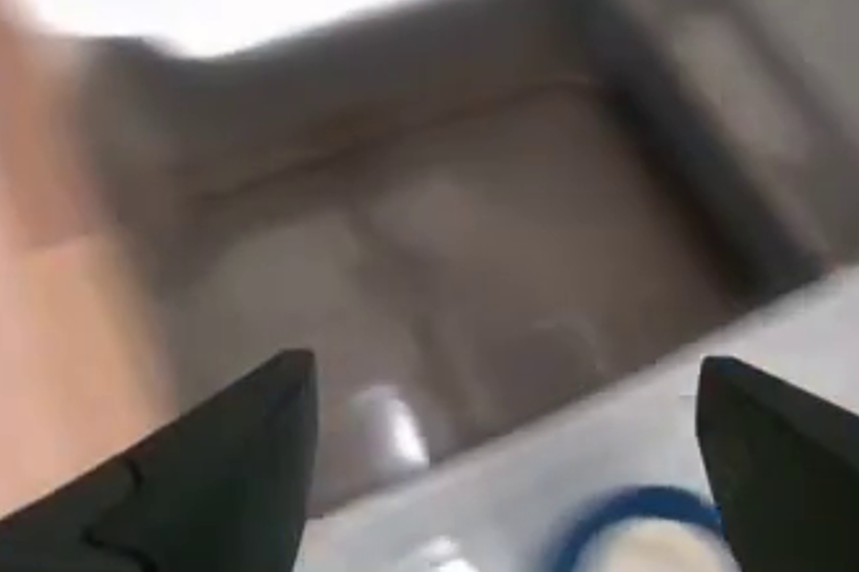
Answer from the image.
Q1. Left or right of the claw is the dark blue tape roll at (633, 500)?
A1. right

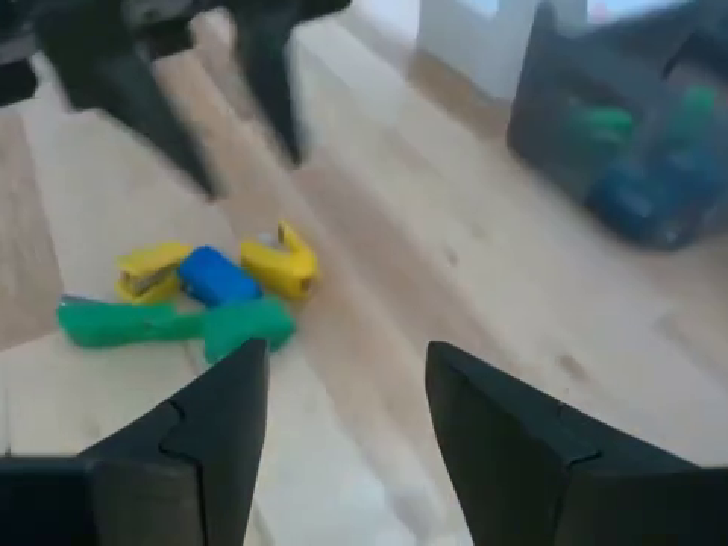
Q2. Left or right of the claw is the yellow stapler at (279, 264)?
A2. left

